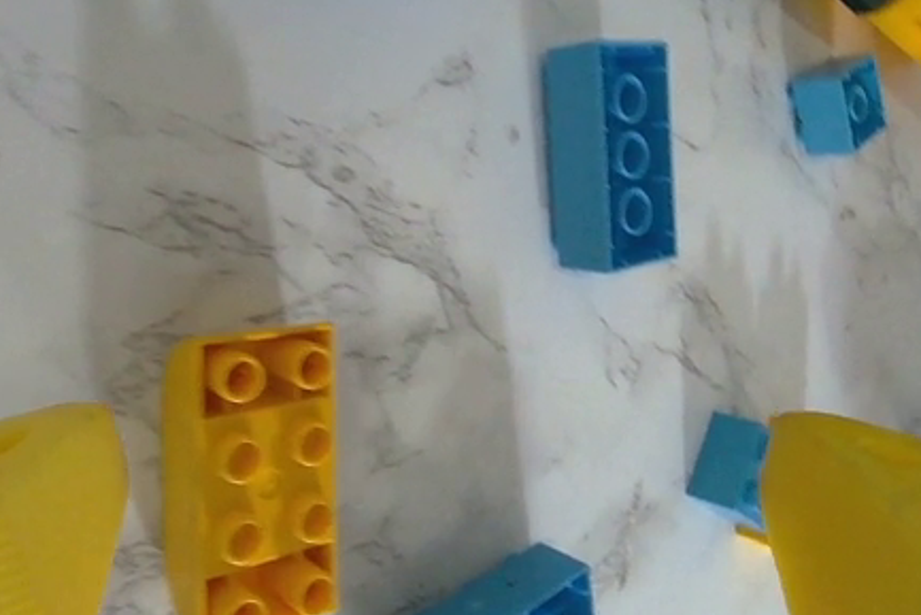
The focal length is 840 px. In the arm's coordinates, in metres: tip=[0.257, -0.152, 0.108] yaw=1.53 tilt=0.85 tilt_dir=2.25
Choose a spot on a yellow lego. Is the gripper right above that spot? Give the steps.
Yellow lego: pixel (252, 545)
Where the gripper would land: (133, 333)
Gap right in the image ≈ 0.017 m
Gap up in the image ≈ -0.040 m
Image right, in the arm's axes = (cos(yaw), sin(yaw)) = (cos(1.53), sin(1.53)) = (0.041, 0.999)
Image up, in the arm's axes = (-sin(yaw), cos(yaw)) = (-0.999, 0.041)
Move = gap right × image right + gap up × image up = 0.017 × (0.041, 0.999) + (-0.040) × (-0.999, 0.041) = (0.041, 0.015) m
New position = tip + move = (0.257, -0.152) + (0.041, 0.015) = (0.298, -0.137) m
Length of the move = √(0.041² + 0.015²) = 0.044 m
Lined up (within 0.02 m)? 0.044 ≥ 0.02, so no
